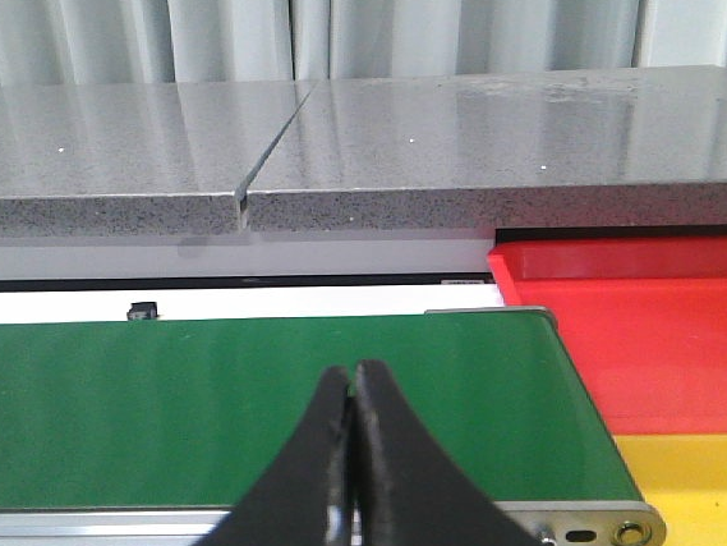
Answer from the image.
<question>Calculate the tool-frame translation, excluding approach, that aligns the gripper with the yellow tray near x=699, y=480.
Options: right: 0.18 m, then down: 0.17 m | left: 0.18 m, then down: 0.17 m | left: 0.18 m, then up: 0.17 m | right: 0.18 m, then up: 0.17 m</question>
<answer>right: 0.18 m, then down: 0.17 m</answer>
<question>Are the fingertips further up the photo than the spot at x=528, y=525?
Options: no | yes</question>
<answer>yes</answer>
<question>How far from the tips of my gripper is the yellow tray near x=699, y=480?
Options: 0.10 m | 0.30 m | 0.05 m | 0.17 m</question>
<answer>0.30 m</answer>
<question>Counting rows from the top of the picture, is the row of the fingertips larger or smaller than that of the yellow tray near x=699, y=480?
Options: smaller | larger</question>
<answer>smaller</answer>
